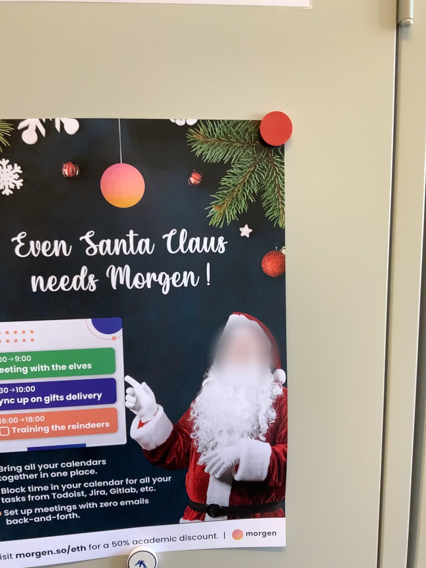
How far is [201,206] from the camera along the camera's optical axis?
435 millimetres

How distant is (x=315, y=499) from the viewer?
0.49 meters

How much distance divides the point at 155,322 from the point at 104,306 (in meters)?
0.05

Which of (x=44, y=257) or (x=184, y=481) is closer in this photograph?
(x=44, y=257)

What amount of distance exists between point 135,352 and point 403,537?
1.17ft

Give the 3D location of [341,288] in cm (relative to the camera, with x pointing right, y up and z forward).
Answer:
(13, -1, 47)

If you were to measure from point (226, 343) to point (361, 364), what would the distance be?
0.46 ft

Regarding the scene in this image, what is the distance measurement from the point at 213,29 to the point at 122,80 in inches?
3.6

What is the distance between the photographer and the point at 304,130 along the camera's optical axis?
0.44m

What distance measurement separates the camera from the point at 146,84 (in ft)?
1.38

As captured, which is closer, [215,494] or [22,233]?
[22,233]

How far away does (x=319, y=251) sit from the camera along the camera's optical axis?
1.50 ft

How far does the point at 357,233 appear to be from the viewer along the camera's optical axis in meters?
0.46

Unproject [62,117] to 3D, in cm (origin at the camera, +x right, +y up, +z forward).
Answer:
(-13, 14, 42)

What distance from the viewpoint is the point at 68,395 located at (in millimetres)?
434

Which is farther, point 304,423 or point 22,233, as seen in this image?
point 304,423

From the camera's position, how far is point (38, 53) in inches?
15.9

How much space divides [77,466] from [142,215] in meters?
0.24

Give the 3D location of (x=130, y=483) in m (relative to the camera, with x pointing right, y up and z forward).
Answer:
(-0.08, -0.20, 0.46)

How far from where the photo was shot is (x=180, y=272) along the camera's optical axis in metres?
0.44

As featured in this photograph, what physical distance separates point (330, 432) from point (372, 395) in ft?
0.19
